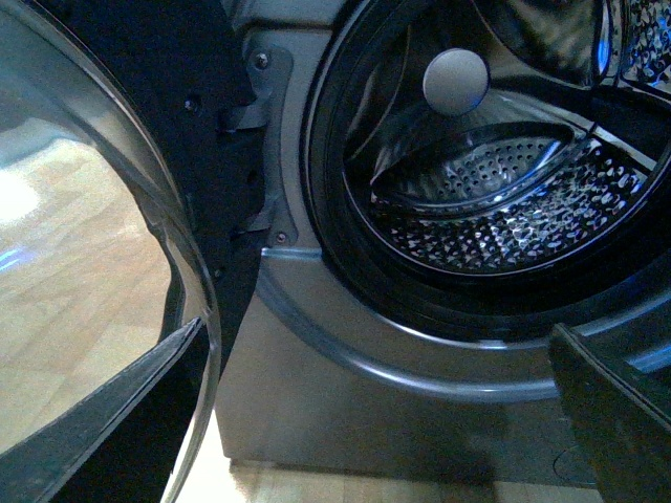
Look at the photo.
the point at 606,440 depth value: 0.08 m.
the point at 499,231 depth value: 0.68 m.
the point at 646,474 depth value: 0.07 m.
